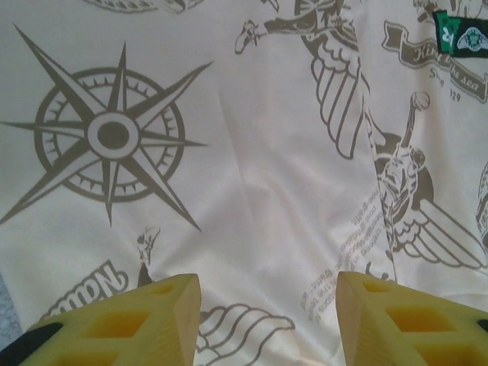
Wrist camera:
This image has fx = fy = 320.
tool tip to the spiky compass star at x=115, y=132, distance please
(Unit: centimetres) Digits only. Answer: 12.1
